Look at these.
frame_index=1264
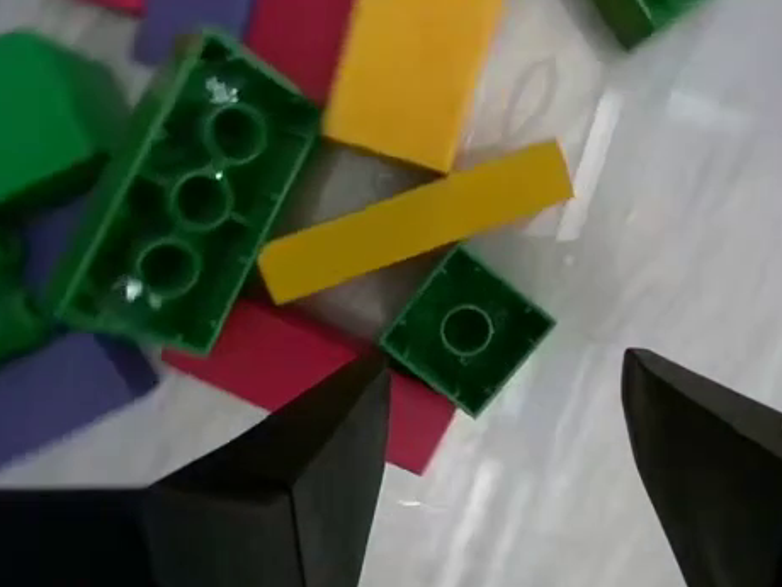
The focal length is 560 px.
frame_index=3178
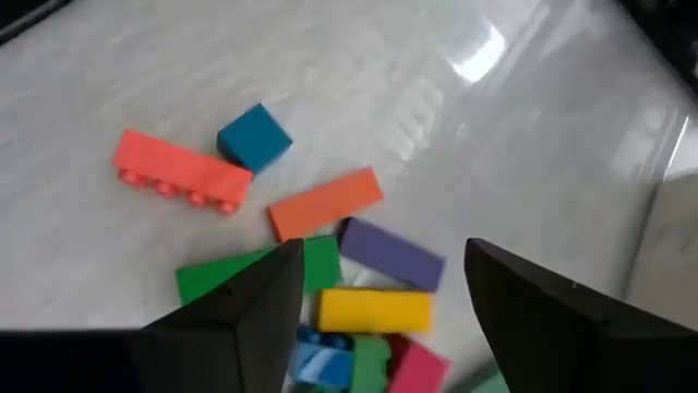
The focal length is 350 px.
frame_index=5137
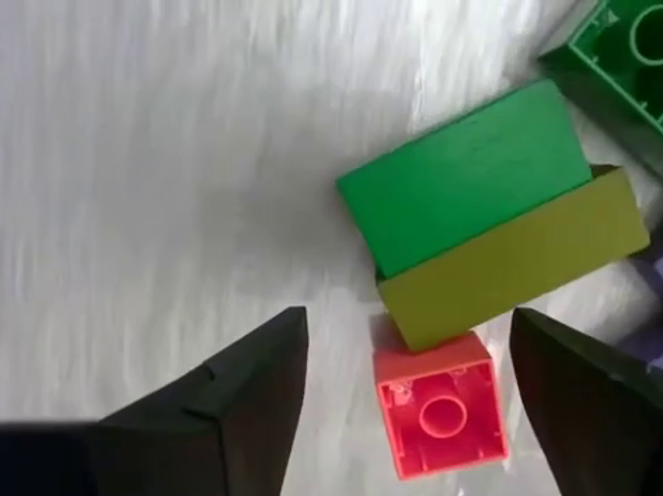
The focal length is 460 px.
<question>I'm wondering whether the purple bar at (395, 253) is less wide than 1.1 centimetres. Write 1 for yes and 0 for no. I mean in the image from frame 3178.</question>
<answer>0</answer>
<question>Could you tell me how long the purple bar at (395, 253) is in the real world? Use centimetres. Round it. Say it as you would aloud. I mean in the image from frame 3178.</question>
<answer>eight centimetres</answer>
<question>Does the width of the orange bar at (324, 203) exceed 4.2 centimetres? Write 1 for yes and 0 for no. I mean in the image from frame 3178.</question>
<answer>0</answer>
